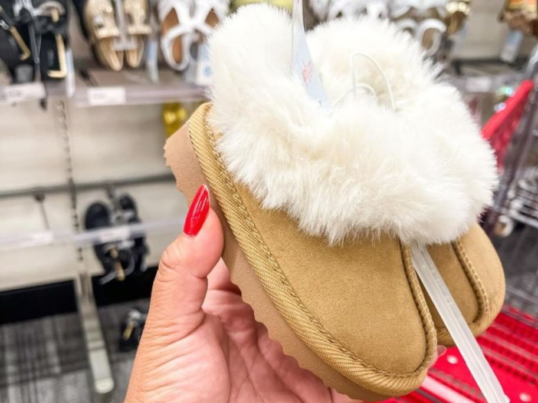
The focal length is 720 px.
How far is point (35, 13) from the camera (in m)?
0.97
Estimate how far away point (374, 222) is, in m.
0.61
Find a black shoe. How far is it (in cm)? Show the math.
Position in the image: (138, 241)
Endpoints: (125, 194), (144, 271)
Size in the image = sqrt((144 - 125)**2 + (271 - 194)**2) = 79 px
Real size ~ 14.5 cm
Depth = focal length * real size / size in the image = 720 * 14.5 / 79 = 132.2 cm
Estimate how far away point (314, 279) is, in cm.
61.9
